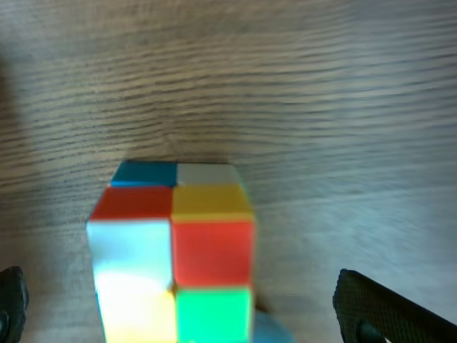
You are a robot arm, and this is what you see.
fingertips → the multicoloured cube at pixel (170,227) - 2 cm
